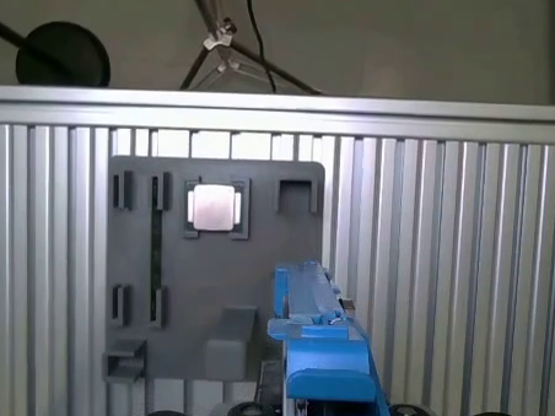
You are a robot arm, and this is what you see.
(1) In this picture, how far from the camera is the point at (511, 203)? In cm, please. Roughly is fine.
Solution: 47 centimeters
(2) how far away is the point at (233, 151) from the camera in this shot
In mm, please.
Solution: 476 millimeters
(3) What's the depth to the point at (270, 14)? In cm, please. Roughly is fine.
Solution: 130 centimeters
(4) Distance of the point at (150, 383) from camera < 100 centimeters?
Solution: Yes
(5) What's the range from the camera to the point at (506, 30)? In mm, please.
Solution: 1308 millimeters
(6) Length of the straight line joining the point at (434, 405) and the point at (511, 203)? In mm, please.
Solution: 213 millimeters
